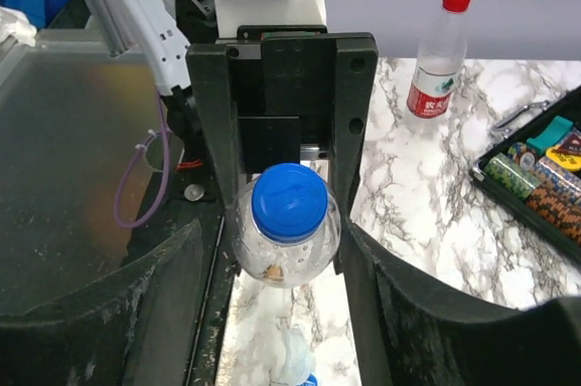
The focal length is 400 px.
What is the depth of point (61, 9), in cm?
218.0
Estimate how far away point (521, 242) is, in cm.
52.1
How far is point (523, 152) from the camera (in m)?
0.563
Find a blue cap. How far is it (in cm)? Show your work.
Position in the image: (290, 193)
Endpoints: (289, 163), (289, 242)
Span in pixels = 242 - 163 = 79 px
Actual span ≈ 3.0 cm
Distance = focal length * actual span / span in pixels = 400 * 3.0 / 79 = 15.2 cm
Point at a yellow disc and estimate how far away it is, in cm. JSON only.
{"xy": [572, 163], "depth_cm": 56.2}
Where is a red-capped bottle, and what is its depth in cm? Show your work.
Position in the image: (442, 45)
Endpoints: (419, 47), (464, 57)
Span in pixels = sqrt((464 - 419)^2 + (57 - 47)^2) = 46 px
Actual span ≈ 6.0 cm
Distance = focal length * actual span / span in pixels = 400 * 6.0 / 46 = 52.2 cm
